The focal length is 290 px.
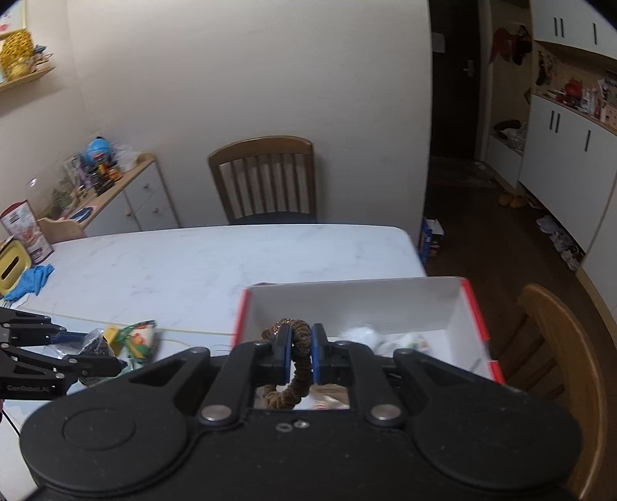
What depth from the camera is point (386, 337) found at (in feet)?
1.30

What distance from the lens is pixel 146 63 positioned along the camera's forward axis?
3.000 ft

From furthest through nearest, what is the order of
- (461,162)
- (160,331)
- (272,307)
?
(461,162)
(160,331)
(272,307)

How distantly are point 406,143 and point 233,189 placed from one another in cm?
81.8

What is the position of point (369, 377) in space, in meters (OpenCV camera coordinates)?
(0.018, 0.032, 0.074)

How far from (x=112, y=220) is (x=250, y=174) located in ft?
2.10

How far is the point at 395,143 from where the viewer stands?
3.776 ft

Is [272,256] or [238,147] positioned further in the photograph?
[238,147]

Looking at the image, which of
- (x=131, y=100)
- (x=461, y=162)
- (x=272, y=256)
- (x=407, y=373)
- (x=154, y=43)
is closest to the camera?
(x=407, y=373)

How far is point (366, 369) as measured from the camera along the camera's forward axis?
0.261ft

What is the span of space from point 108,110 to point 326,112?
42.89 inches

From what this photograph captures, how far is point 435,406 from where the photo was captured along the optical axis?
0.06m

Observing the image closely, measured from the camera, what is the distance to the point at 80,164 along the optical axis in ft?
3.34

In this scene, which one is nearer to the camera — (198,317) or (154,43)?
(198,317)

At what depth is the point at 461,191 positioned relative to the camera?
2176 mm

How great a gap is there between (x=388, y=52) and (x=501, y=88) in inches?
80.64

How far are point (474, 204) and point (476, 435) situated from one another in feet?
8.01

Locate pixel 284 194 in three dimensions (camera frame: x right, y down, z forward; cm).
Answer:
(-8.5, -31.6, 128.1)

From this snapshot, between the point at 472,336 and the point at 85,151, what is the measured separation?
163.2 centimetres

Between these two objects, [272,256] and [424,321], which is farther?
[272,256]

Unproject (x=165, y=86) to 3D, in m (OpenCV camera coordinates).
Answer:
(-0.621, -0.796, 1.002)

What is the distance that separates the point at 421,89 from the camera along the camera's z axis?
3.189ft

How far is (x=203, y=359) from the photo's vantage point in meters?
0.08
